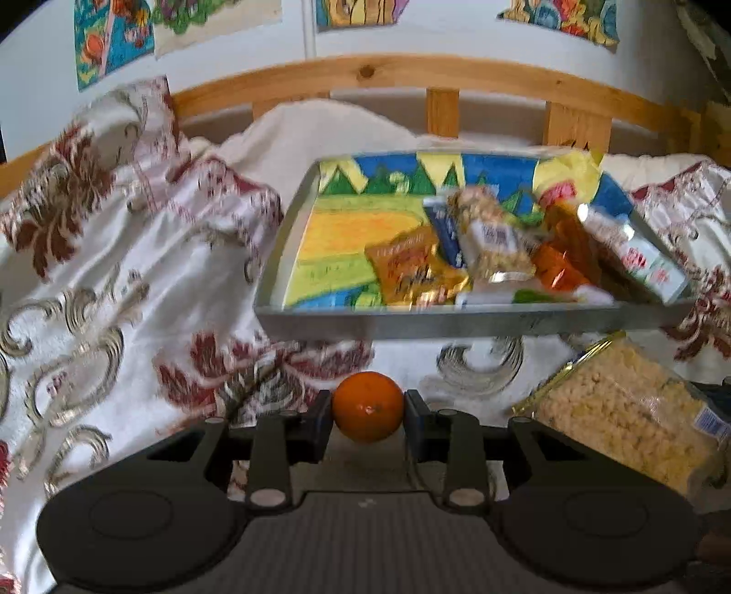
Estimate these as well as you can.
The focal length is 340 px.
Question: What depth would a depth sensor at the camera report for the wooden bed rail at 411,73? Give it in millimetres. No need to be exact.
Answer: around 377 millimeters

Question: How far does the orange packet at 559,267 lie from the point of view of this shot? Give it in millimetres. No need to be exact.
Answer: around 212 millimeters

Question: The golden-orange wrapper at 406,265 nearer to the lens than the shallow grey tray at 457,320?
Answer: no

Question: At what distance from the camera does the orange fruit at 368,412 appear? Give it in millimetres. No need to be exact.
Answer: around 136 millimeters

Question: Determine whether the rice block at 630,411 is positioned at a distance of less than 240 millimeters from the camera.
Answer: yes

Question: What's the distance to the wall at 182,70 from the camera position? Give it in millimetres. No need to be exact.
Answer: around 415 millimeters

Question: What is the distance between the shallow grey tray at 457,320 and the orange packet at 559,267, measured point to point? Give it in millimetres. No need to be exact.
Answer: around 89 millimeters

